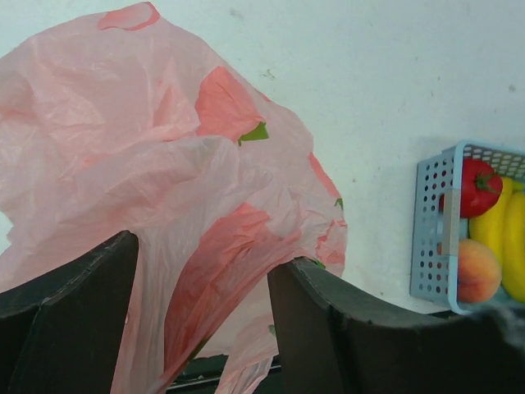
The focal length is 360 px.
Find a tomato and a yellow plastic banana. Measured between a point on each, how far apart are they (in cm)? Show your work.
Tomato: at (481, 188), depth ≈ 43.5 cm
Yellow plastic banana: at (517, 274), depth ≈ 47.5 cm
Offset across the image ≈ 14.0 cm
Depth offset = 47.5 - 43.5 = 4.0 cm
Straight-line distance = √(offset across the image² + depth offset²) = √(14.0² + 4.0²) = 14.6 cm
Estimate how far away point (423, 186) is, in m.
0.482
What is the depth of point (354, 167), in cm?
48.9
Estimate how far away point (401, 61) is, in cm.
52.1
